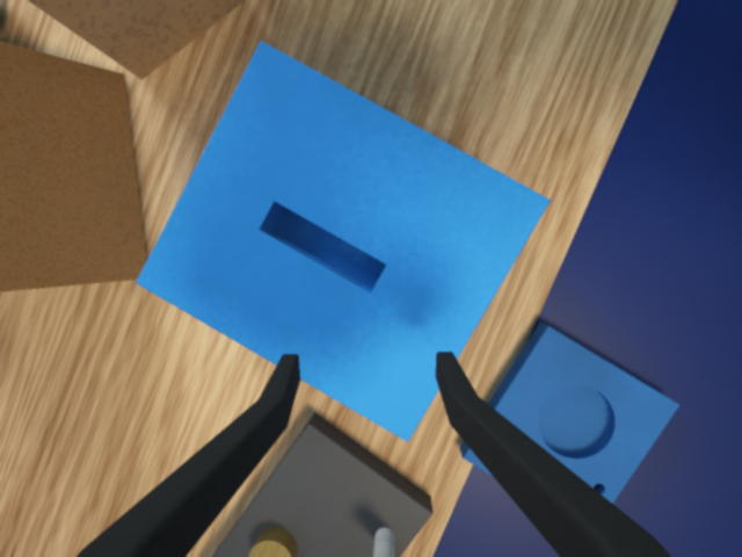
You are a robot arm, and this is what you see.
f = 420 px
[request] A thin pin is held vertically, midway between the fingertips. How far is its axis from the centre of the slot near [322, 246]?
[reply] 4.4 cm.
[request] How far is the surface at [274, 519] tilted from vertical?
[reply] 90°.
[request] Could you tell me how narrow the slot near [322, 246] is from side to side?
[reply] 1.3 cm.
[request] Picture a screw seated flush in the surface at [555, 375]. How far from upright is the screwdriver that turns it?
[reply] 0°.
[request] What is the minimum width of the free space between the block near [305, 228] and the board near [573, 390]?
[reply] 4.2 cm.
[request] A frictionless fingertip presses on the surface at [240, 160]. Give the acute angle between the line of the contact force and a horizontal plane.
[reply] 90°.
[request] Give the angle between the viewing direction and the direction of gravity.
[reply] 5°.
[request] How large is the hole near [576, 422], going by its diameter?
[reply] 3.8 cm.
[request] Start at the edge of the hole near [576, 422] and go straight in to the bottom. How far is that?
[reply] 0.6 cm.
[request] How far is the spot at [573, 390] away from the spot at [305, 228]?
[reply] 16.2 cm.
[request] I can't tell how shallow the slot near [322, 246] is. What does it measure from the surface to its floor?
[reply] 1.7 cm.
